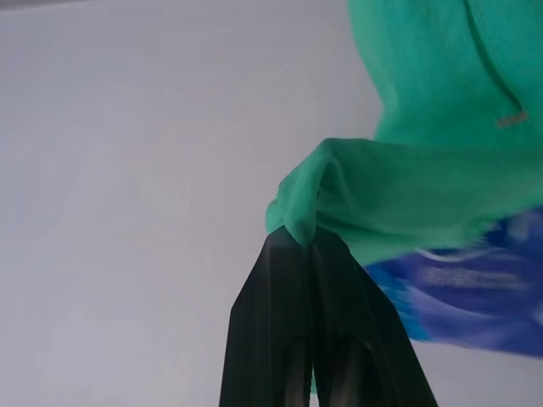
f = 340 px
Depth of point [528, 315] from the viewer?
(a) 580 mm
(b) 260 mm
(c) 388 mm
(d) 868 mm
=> (c) 388 mm
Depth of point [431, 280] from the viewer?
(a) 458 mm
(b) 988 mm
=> (a) 458 mm
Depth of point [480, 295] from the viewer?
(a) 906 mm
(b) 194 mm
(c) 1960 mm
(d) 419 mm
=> (d) 419 mm
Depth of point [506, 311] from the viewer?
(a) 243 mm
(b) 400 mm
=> (b) 400 mm
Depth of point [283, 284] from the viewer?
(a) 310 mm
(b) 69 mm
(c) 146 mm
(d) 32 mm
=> (b) 69 mm
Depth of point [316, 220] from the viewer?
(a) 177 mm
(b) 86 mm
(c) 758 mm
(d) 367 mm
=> (b) 86 mm
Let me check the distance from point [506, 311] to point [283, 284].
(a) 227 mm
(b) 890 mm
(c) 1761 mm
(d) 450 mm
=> (d) 450 mm
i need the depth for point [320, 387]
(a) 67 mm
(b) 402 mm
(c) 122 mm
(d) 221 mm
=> (a) 67 mm
